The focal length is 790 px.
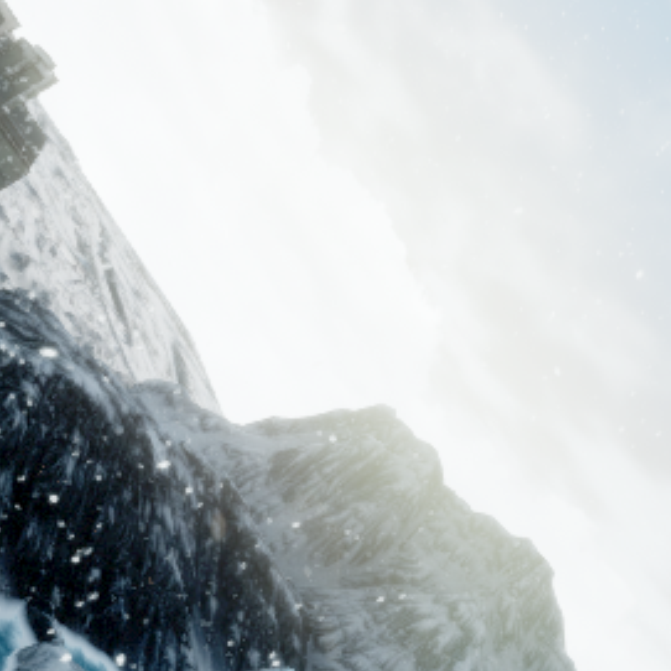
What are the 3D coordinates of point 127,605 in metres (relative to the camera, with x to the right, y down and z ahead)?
(-4.40, 5.50, 17.80)

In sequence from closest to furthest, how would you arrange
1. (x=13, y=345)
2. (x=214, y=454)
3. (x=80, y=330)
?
(x=13, y=345), (x=80, y=330), (x=214, y=454)

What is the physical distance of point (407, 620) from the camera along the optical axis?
29383mm

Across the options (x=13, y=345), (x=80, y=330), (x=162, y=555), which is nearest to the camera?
(x=13, y=345)

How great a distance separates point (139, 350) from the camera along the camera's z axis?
4703 cm

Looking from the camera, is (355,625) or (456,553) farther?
(456,553)

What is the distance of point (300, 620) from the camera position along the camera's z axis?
28.0m

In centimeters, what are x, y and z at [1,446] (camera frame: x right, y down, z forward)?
(-586, 183, 1429)

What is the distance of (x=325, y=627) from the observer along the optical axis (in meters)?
28.7

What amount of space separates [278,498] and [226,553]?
9.58 m

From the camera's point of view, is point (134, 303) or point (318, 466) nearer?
point (318, 466)

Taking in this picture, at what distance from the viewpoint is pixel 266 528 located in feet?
109

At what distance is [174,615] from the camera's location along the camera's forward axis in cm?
1960

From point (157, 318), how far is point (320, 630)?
36.7 metres

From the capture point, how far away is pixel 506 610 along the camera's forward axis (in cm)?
3547

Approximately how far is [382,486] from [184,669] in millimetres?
17205

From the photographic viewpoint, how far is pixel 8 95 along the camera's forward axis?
24.4m

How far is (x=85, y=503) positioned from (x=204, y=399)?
157 feet

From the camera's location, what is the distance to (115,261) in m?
53.3

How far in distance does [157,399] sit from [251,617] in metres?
14.8

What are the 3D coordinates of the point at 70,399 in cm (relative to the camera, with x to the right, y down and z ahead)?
(-539, 117, 1645)

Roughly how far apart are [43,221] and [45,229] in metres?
0.82

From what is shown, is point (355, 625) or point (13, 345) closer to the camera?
point (13, 345)
